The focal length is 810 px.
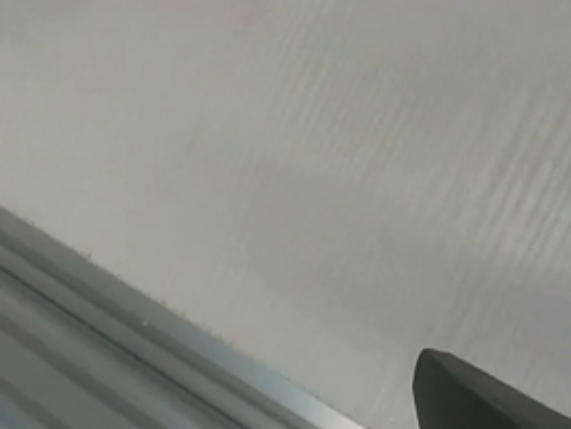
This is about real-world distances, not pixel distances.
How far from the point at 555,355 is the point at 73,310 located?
0.219 meters

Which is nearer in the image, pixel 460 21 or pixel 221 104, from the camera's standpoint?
pixel 460 21

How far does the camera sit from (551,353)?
308 mm

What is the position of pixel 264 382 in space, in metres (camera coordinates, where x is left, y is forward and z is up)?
(0.009, 0.347, -0.074)

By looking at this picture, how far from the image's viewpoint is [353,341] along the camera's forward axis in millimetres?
334

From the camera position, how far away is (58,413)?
1.260 ft

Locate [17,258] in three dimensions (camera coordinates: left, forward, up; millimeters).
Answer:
(137, 395, -22)

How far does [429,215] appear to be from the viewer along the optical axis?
1.059 ft

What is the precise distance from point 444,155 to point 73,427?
0.218 m

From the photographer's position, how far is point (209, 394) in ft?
1.169

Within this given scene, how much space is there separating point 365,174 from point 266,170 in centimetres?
4.3

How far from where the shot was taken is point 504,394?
11.5cm

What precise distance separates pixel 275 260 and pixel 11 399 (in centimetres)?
16.4

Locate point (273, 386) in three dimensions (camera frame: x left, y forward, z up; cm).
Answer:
(0.6, 34.5, -7.5)

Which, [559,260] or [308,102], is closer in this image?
[559,260]

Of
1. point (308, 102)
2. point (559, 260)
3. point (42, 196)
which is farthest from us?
point (42, 196)

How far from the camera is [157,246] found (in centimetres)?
36.5

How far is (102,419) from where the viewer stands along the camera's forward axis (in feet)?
1.232

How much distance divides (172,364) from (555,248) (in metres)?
0.171

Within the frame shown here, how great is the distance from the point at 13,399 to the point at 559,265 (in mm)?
267

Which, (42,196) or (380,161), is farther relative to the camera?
(42,196)

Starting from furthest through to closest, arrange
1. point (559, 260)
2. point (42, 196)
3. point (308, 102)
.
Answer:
point (42, 196) > point (308, 102) > point (559, 260)

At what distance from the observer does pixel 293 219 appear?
342 millimetres
